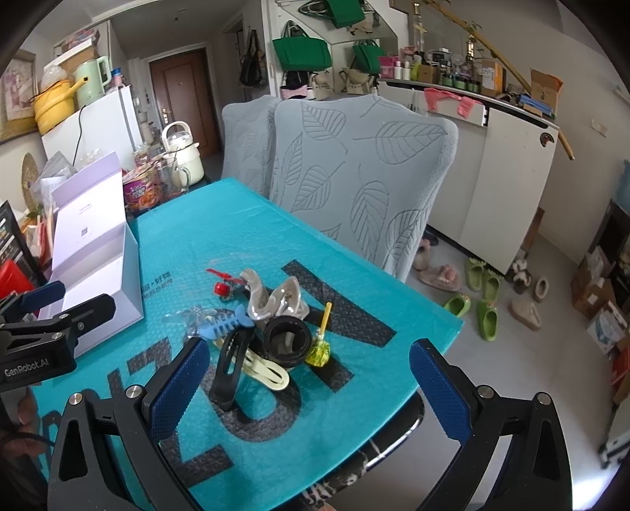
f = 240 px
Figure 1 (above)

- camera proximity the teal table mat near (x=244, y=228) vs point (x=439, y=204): teal table mat near (x=244, y=228)
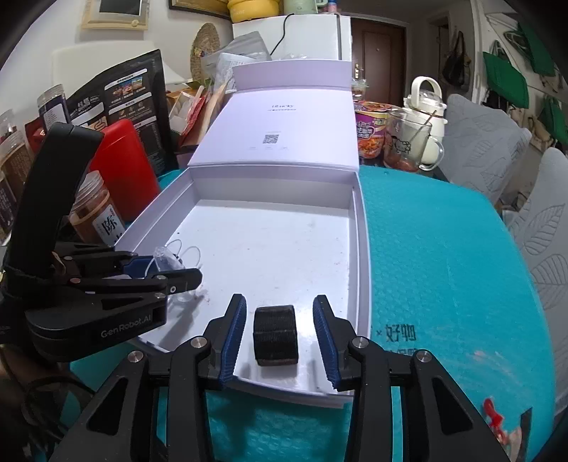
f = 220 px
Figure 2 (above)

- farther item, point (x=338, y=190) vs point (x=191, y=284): point (x=338, y=190)
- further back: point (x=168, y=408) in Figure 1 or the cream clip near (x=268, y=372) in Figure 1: cream clip near (x=268, y=372) in Figure 1
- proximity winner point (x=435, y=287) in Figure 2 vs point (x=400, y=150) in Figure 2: point (x=435, y=287) in Figure 2
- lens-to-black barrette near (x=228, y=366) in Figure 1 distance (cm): 20
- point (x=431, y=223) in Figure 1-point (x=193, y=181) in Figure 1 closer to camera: point (x=193, y=181) in Figure 1
